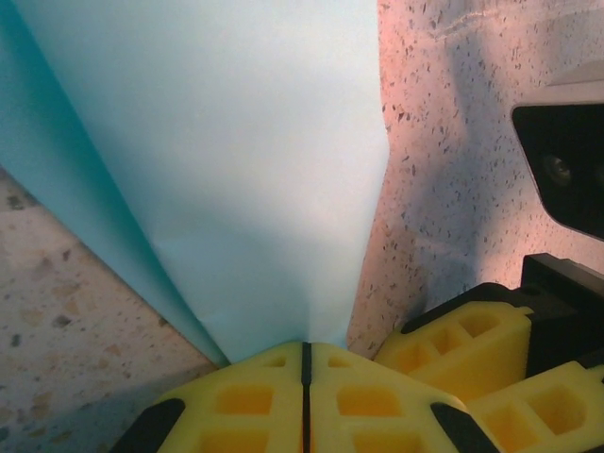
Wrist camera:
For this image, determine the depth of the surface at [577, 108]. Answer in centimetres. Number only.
8.8
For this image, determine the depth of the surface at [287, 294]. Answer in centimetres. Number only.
8.5
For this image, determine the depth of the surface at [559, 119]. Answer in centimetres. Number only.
9.5
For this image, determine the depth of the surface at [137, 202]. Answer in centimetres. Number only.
6.1
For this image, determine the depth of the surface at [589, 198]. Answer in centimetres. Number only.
10.2
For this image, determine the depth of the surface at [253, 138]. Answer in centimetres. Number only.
7.2
